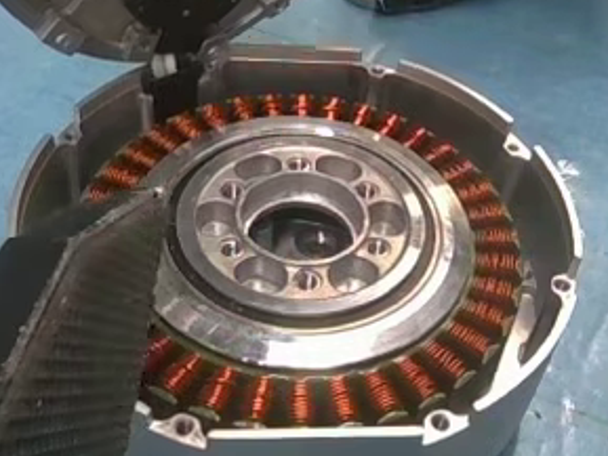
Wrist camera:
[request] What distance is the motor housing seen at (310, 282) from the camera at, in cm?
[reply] 13.5
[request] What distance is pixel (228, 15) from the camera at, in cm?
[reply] 16.5
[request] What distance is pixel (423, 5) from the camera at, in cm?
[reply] 24.2
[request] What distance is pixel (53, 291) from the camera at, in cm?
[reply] 7.5
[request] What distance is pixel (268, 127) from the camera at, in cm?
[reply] 15.8
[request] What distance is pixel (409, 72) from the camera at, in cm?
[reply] 16.4
